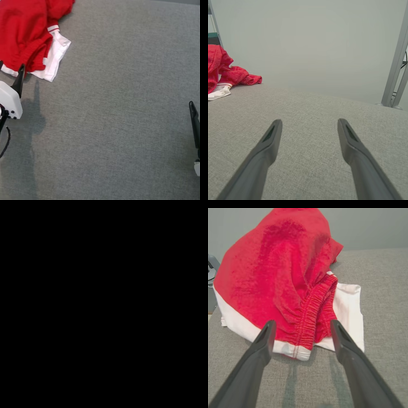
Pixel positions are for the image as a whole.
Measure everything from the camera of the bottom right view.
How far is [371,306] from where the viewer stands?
206 millimetres

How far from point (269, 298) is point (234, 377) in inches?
4.15

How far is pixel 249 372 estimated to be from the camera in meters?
0.064

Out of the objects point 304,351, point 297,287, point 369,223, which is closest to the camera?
point 304,351

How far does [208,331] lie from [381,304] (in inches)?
11.63

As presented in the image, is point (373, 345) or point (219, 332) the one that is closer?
point (373, 345)

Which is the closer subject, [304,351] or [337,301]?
[304,351]

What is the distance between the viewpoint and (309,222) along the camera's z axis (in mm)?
163

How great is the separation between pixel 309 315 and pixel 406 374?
0.412ft

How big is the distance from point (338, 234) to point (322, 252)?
44.1cm

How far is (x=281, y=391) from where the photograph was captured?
0.153 metres

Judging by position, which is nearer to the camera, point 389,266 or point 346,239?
point 389,266

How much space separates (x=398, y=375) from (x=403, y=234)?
593 millimetres

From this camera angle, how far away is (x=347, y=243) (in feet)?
1.880

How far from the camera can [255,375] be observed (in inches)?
2.62

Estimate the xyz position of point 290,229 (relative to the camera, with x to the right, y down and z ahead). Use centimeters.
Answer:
(-2.0, -9.0, 15.7)

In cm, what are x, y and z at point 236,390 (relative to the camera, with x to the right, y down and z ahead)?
(-3.0, 3.5, 5.5)

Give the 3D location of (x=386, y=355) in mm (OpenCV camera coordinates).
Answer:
(95, 57, 160)

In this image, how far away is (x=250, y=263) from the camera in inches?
6.21

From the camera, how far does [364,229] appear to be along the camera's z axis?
52.7 cm

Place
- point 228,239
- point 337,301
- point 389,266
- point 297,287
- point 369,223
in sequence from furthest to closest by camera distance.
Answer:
point 228,239, point 369,223, point 389,266, point 337,301, point 297,287

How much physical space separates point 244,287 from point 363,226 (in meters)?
0.539

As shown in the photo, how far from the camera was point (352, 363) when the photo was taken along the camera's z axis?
0.067 meters
